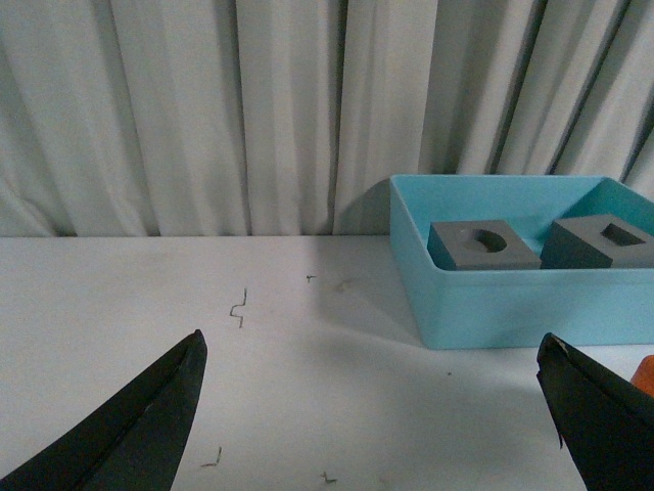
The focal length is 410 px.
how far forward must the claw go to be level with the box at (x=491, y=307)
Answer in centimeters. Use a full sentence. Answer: For the fingertips to be even with the box at (x=491, y=307), the arm must advance 22.7 centimeters.
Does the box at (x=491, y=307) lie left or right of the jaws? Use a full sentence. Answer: The side of the gripper that the box at (x=491, y=307) is on is the right.
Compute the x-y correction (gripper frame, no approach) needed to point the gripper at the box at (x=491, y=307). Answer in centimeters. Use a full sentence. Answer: To line the gripper up with the box at (x=491, y=307) in its own frame, it should move 14.6 centimeters to the right and 16.7 centimeters down.
